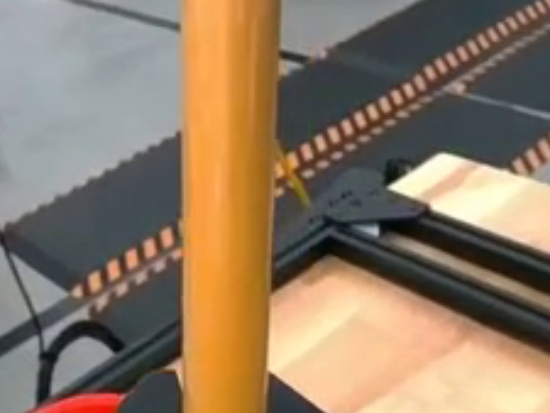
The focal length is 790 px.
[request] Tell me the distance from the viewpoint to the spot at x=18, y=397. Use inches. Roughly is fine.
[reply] Approx. 64 inches
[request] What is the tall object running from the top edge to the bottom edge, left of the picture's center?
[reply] It is a smooth, orange-yellow cylindrical pole or tube.
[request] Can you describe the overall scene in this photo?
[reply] An orange-yellow cylinder stands upright in the foreground, in front of a black frame with pale wooden panels. Behind them, dark mats with toothed edges and orange-and-dark striped borders lie on a grey floor. Part of a red object and a black cable show at the lower left.
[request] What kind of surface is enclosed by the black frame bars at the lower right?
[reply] A light wooden surface lies within the black frame bars.
